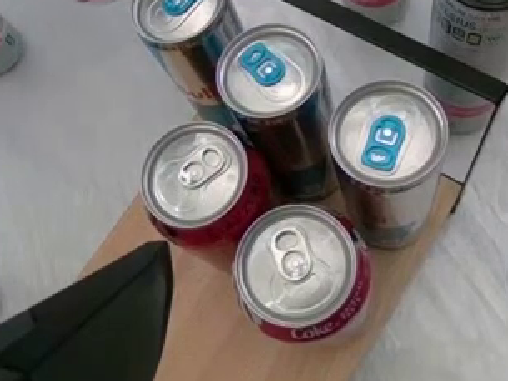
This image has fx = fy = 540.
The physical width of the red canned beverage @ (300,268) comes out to 6.0 cm.
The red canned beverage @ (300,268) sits 23.7 cm from the camera.
